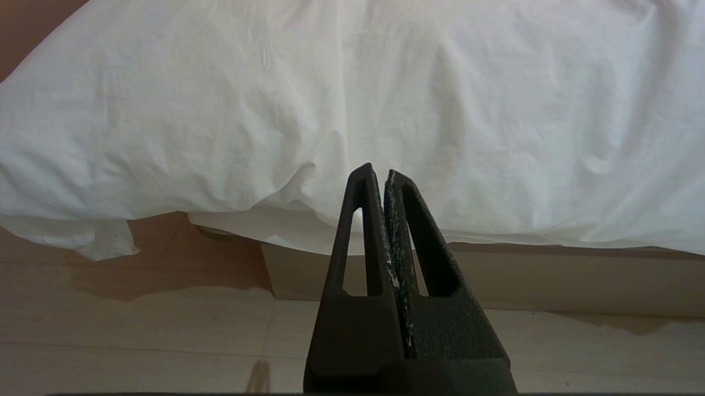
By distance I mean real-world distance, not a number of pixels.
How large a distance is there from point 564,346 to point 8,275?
1242mm

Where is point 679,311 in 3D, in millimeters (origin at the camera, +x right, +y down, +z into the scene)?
(677, 235, 764)

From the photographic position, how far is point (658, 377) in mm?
705

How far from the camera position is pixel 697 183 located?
379 millimetres

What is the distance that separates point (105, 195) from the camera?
420 mm

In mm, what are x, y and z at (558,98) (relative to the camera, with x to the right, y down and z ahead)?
(210, -102, 378)

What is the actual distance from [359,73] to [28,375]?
84.8 centimetres

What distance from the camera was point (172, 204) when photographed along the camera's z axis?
43.1 cm

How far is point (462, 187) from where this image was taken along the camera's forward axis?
390mm

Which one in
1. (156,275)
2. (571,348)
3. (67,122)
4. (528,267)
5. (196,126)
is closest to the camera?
(196,126)

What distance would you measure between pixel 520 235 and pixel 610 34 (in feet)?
0.77

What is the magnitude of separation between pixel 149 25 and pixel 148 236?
680mm

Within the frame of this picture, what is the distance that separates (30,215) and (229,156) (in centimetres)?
25.6

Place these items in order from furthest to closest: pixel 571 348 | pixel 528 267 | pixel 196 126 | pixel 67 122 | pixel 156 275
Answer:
pixel 156 275
pixel 571 348
pixel 528 267
pixel 67 122
pixel 196 126

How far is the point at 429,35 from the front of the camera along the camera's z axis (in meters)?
0.38

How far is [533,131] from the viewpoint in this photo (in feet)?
1.25

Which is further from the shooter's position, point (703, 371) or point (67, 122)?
point (703, 371)

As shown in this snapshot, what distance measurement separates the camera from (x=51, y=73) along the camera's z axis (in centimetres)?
41.3

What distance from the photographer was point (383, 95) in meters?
0.39

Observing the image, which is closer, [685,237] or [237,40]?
[237,40]

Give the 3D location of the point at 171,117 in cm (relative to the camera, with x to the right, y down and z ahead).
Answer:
(-18.1, -8.0, 37.5)

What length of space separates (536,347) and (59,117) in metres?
0.86

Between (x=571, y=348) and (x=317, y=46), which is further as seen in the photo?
(x=571, y=348)
